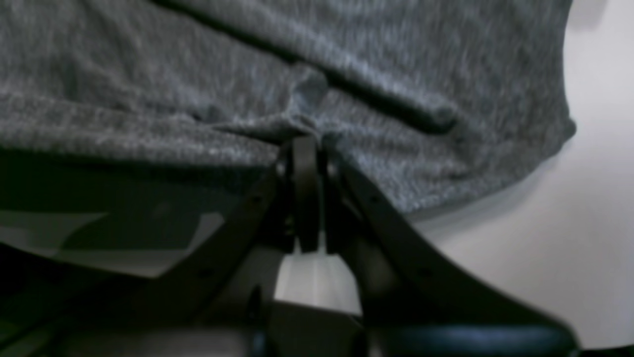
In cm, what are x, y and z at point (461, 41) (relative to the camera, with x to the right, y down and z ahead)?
(10.2, -9.6, 19.0)

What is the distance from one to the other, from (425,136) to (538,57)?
122 millimetres

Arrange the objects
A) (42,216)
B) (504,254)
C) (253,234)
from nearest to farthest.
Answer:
(253,234) < (42,216) < (504,254)

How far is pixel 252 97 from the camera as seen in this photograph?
14.6 centimetres

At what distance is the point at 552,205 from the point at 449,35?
14.6cm

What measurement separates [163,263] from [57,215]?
2.28 inches

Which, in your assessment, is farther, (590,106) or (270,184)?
(590,106)

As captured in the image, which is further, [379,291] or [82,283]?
[82,283]

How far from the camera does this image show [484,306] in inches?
1.94

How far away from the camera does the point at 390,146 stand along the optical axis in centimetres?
15.6

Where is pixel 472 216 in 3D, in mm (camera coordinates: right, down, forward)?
(108, 26, 189)

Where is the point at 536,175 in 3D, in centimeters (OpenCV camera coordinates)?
(16.1, -0.2, 19.9)

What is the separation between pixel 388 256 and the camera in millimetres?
62

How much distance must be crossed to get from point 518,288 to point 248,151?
0.686ft

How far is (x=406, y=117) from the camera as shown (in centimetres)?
16.2

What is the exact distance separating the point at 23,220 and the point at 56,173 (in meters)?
0.030

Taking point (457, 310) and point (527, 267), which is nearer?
point (457, 310)

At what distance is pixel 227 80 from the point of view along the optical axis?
0.146m

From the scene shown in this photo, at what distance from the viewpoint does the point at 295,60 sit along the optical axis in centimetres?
15.0

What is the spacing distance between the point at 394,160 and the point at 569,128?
0.145m

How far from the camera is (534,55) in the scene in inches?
7.79

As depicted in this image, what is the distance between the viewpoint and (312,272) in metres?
0.165

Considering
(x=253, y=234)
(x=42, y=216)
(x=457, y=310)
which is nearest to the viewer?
(x=457, y=310)
